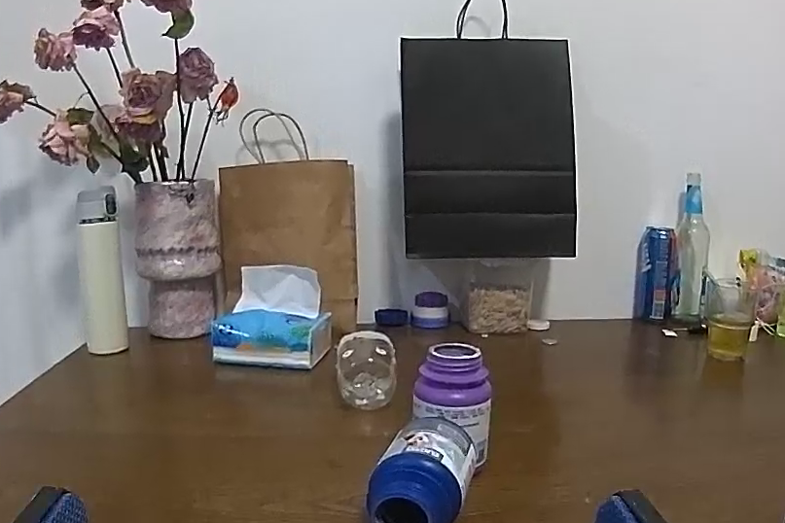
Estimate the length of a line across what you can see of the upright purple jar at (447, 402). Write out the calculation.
True size ~ 6.0 cm
Edges: (413, 400), (489, 406)
Apparent size = sqrt((489 - 413)**2 + (406 - 400)**2) = 76 px
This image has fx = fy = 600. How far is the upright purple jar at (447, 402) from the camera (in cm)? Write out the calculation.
Depth = focal length * true size / apparent size = 600 * 6.0 / 76 = 47.4 cm
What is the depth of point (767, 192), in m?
0.92
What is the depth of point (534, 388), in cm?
66.3
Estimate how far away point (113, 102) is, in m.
0.91
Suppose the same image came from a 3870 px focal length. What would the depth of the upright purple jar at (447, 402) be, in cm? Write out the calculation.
Depth = focal length * true size / apparent size = 3870 * 6.0 / 76 = 305.5 cm
